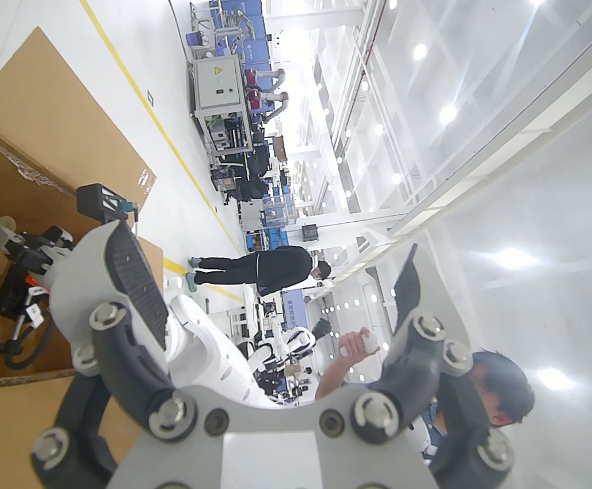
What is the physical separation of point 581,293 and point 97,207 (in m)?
4.062

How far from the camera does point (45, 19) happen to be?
1.105m

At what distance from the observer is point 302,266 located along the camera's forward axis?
2.406m

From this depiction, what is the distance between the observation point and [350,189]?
729.9 centimetres

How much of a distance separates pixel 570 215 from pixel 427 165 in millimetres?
2240

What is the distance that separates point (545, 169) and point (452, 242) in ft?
6.146

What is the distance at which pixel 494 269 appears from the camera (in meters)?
3.915

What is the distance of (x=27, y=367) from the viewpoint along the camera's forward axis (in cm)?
36.2

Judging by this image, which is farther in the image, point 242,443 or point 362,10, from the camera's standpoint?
point 362,10

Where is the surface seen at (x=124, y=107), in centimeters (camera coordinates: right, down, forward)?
(-124.8, -99.6, 186.0)

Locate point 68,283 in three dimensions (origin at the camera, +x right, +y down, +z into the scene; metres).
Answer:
(-0.075, 0.013, 0.085)

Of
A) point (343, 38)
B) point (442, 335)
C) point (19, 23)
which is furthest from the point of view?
point (343, 38)

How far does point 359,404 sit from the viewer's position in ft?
0.221

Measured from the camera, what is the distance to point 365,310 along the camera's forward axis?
23.960 ft

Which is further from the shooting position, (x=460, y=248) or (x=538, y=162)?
(x=460, y=248)

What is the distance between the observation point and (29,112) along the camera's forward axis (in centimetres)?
26.3

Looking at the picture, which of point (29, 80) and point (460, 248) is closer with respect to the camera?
point (29, 80)

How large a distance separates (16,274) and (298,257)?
210.6 cm

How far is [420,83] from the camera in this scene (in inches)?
187.09

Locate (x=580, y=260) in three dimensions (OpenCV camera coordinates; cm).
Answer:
(283.4, 16.1, 268.5)

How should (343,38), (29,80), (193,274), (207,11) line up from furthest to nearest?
(343,38)
(207,11)
(193,274)
(29,80)

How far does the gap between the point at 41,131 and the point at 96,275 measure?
1.083 feet

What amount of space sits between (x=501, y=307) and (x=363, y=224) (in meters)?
2.722
